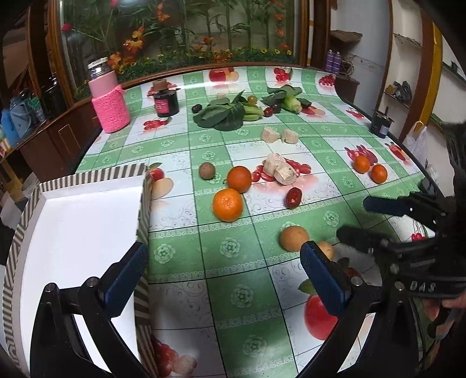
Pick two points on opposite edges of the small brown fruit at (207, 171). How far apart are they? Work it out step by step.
Real size ≈ 2.3 cm
Opposite edges: (207, 162), (207, 180)
Size in the image = 180 - 162 = 18 px
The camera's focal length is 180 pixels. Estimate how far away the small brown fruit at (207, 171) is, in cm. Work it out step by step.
Distance = focal length · real size / size in the image = 180 · 2.3 / 18 = 23.0 cm
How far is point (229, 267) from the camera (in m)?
0.157
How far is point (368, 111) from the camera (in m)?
1.157
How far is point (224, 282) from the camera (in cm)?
14.7
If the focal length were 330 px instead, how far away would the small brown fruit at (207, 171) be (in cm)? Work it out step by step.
Distance = focal length · real size / size in the image = 330 · 2.3 / 18 = 42.2 cm
